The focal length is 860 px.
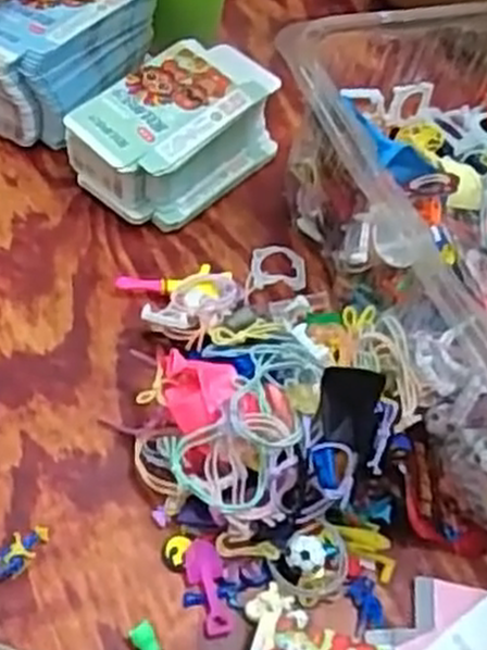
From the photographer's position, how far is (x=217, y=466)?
51.1 centimetres

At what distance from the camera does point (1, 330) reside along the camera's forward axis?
1.857 feet

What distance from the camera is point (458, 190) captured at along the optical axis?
1.933 ft

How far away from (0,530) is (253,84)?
1.189 ft

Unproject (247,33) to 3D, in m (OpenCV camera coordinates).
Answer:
(0.003, -0.275, 0.796)

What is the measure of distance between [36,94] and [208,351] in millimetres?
247

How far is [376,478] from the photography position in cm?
53.8

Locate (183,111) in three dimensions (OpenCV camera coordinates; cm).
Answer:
(-4.5, -15.7, 62.1)

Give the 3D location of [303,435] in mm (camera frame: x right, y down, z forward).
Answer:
(31, 60, 505)

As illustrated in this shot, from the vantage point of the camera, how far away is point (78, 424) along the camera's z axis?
0.543 meters

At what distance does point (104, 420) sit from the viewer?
1.791ft

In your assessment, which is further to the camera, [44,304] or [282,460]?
[44,304]

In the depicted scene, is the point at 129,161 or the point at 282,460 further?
the point at 129,161

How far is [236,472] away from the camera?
510mm

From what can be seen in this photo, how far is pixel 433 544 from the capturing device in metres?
0.550

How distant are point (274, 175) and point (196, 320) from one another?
0.190 m

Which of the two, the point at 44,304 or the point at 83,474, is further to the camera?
the point at 44,304

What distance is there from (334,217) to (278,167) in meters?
0.104

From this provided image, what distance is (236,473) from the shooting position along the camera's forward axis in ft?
1.673

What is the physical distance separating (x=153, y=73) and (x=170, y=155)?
0.078 meters

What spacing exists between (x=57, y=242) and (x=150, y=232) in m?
0.070
